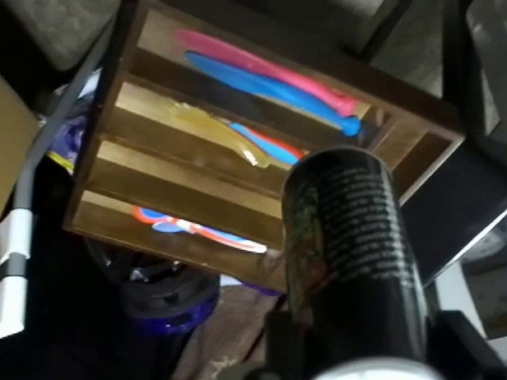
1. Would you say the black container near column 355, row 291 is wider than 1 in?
yes
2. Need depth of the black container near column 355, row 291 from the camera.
about 6.3 in
